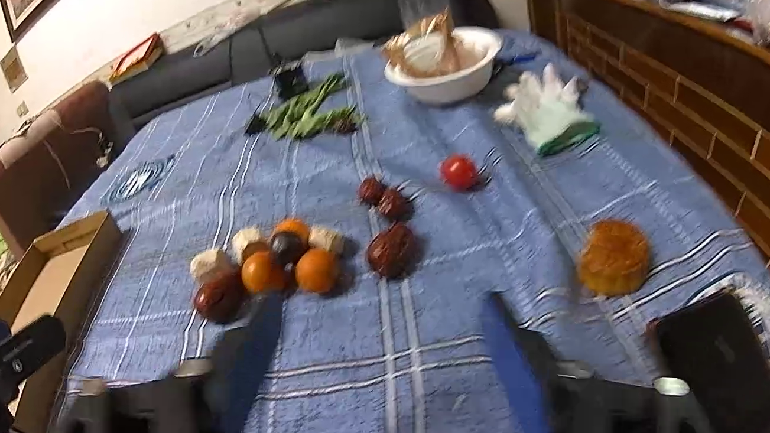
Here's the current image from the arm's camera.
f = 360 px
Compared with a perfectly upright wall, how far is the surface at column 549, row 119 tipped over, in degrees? 66 deg.
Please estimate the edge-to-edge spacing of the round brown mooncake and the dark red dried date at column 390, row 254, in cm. 11.1cm.
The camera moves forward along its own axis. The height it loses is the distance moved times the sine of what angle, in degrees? 39 deg.
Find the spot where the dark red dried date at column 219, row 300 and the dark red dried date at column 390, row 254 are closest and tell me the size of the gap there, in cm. 9.7cm.
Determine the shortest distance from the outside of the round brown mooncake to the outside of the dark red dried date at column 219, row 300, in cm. 23.2cm.
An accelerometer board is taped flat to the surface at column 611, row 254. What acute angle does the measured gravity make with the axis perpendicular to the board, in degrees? 13 deg.
